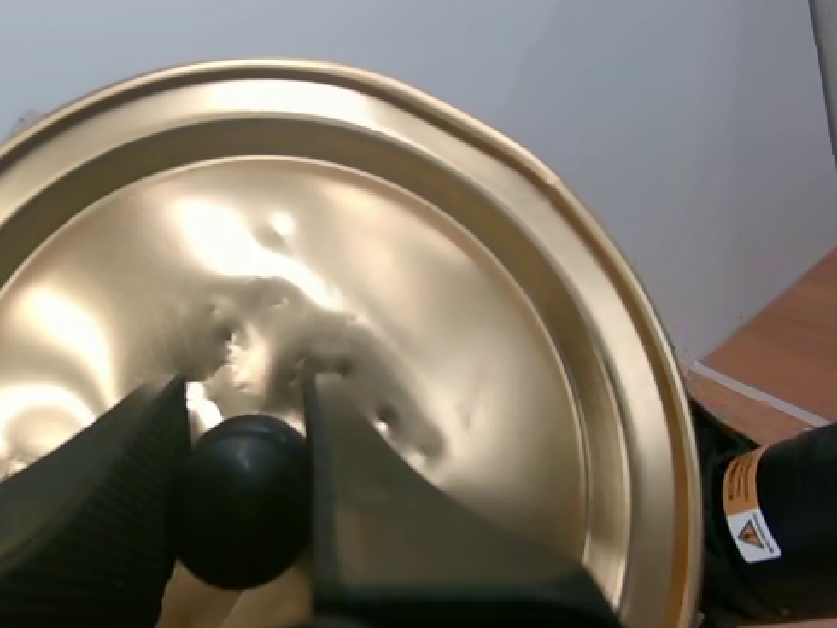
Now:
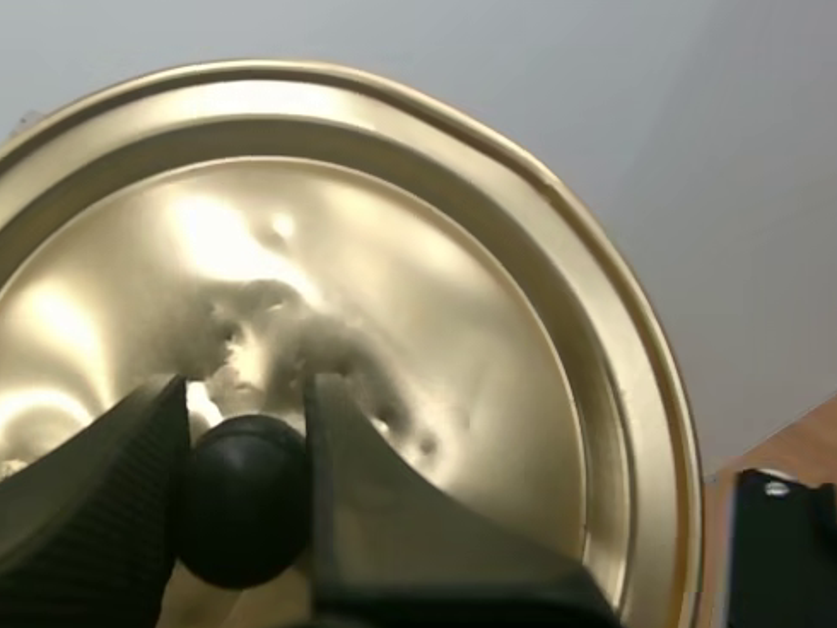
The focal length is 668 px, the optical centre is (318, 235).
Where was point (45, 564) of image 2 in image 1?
on the gripper
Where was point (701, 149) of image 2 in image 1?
[549, 140]
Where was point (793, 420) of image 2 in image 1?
hidden
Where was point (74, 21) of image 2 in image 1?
out of view
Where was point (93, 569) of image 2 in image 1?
on the gripper
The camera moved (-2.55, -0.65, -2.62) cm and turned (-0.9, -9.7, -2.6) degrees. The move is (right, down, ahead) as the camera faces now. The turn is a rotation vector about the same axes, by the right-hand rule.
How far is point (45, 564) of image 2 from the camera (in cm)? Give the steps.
In image 1: it moves with the camera, so can't triangulate
Depth by eye ≈ 6.7 cm
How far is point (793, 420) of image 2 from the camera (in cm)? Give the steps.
In image 1: hidden, so can't triangulate
Depth by eye ≈ 64.2 cm
